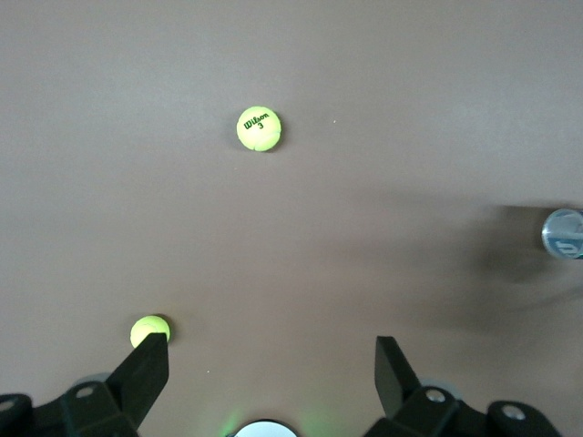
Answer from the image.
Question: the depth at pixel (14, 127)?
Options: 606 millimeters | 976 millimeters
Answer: 606 millimeters

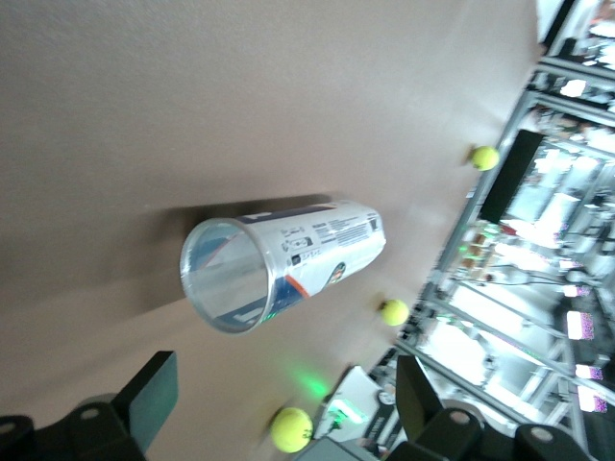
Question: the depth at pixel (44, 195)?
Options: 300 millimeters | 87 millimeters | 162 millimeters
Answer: 162 millimeters

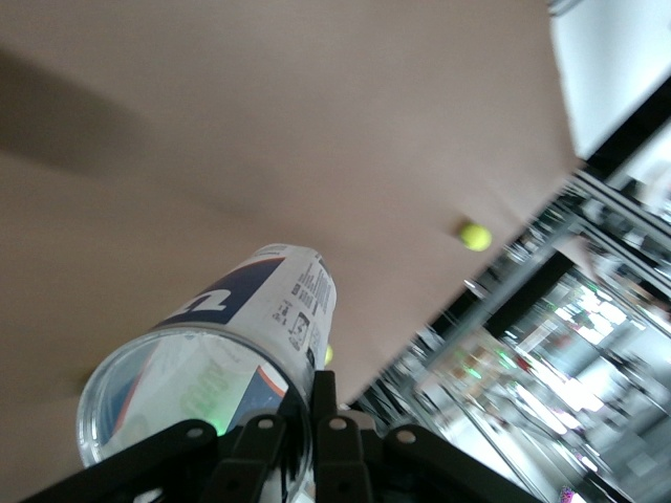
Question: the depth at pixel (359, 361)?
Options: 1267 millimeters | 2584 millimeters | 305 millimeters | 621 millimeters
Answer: 1267 millimeters

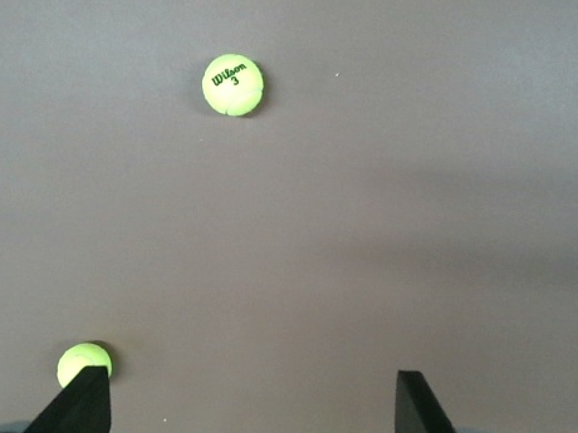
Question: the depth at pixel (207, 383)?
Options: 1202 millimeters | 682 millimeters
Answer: 682 millimeters

